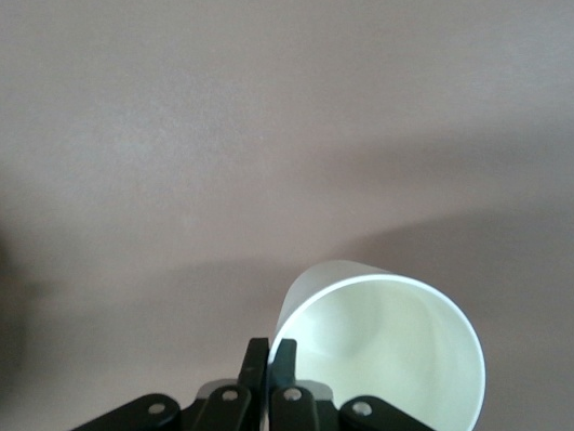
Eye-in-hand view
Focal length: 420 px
- pixel x=216, y=95 depth (from camera): 288 millimeters
- pixel x=2, y=262 to pixel x=216, y=95 dist: 203 millimeters
- pixel x=490, y=413 camera range: 316 millimeters
- sensor-to-pixel x=2, y=262 distance: 314 millimeters
- range to pixel x=404, y=149: 288 millimeters
